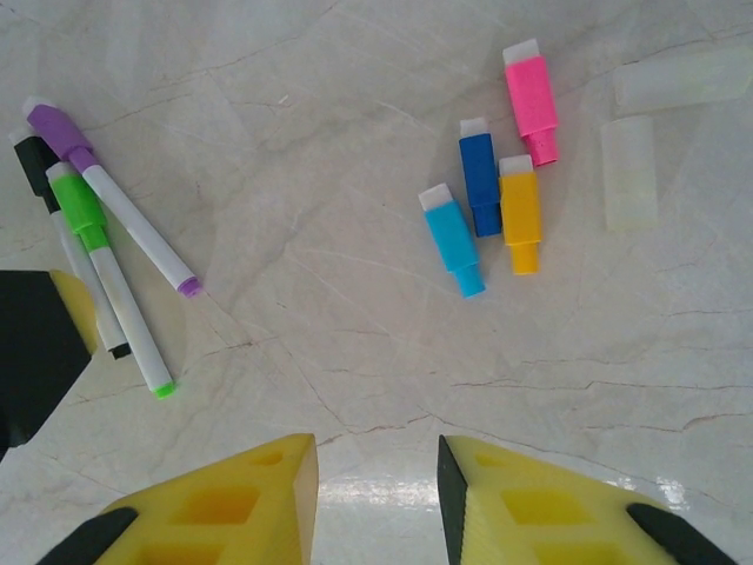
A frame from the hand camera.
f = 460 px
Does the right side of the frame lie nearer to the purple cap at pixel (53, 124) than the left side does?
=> no
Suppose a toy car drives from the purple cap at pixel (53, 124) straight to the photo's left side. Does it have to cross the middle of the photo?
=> no
